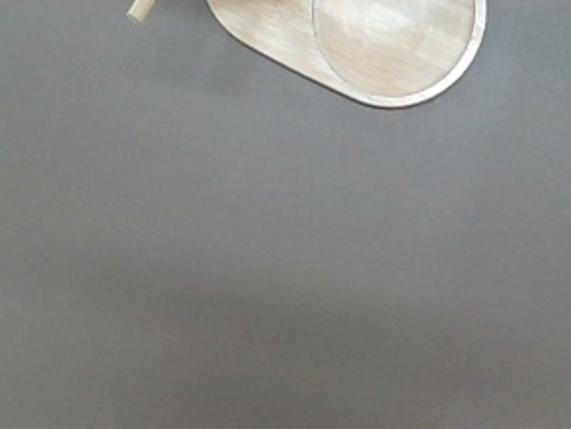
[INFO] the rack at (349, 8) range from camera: 22.5 in
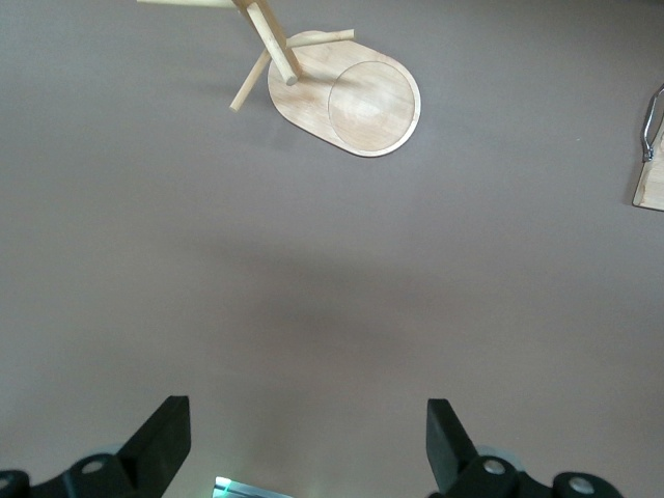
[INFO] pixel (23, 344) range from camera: 26.0 in
